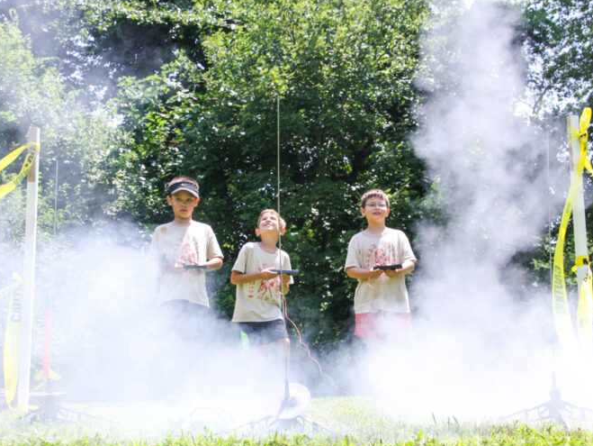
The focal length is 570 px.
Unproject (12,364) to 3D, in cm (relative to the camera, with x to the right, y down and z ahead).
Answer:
(-180, 89, 356)

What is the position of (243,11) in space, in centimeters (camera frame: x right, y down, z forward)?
(-83, -332, 898)

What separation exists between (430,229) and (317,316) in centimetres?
177

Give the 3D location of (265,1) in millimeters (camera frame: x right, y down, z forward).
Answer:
(-501, -3516, 9087)

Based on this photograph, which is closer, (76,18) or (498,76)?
(498,76)

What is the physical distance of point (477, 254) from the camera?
22.9 feet

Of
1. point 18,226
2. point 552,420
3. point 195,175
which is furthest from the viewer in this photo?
point 195,175

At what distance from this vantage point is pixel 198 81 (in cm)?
915

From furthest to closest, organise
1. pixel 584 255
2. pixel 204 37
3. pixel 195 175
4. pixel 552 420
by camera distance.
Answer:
pixel 204 37
pixel 195 175
pixel 584 255
pixel 552 420

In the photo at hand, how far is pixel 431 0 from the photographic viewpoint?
9953 mm

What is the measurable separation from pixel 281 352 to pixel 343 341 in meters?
3.17

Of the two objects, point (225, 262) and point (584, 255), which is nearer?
point (584, 255)

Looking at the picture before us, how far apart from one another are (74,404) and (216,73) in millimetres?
5511

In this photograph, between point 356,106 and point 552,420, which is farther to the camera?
point 356,106

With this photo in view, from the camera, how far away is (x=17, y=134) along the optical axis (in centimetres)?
807

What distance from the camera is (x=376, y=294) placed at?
4.19 m

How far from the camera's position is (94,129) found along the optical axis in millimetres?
8401

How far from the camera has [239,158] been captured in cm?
837

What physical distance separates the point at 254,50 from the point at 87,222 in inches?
130

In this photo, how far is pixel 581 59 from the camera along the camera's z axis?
9334mm

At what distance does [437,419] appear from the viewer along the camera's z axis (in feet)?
10.3

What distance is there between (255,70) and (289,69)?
0.47 m

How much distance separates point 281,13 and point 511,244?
4455 millimetres
